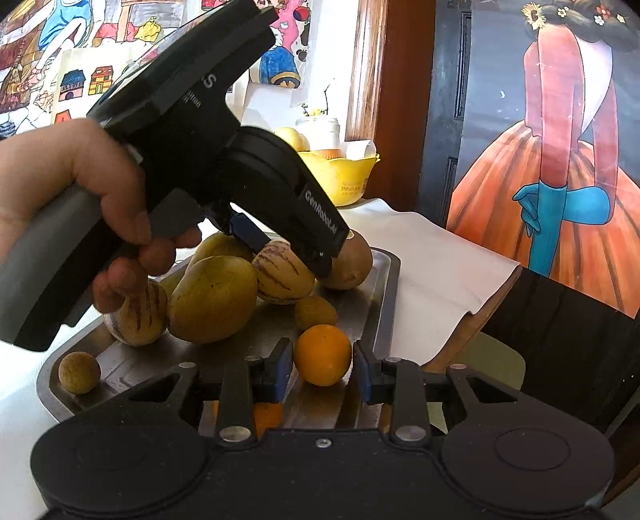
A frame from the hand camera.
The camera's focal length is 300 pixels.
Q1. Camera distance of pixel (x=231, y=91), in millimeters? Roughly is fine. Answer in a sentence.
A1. The camera's distance to pixel (x=231, y=91) comes out to 461 millimetres.

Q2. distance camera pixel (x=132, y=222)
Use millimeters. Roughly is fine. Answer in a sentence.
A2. Relative to the camera, pixel (x=132, y=222) sits at a depth of 96 millimetres.

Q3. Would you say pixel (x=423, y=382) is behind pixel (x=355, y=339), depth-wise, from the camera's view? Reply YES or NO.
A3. NO

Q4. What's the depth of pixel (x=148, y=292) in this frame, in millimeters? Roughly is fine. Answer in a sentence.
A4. The range from the camera to pixel (x=148, y=292) is 167 millimetres.

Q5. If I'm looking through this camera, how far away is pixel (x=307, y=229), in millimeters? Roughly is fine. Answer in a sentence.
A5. The depth of pixel (x=307, y=229) is 145 millimetres.

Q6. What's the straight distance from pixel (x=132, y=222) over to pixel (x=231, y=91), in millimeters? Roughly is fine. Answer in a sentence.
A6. Measured point to point, pixel (x=132, y=222) and pixel (x=231, y=91) are 497 millimetres apart.

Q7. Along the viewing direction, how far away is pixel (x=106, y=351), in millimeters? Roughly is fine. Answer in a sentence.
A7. Pixel (x=106, y=351) is at a depth of 166 millimetres.

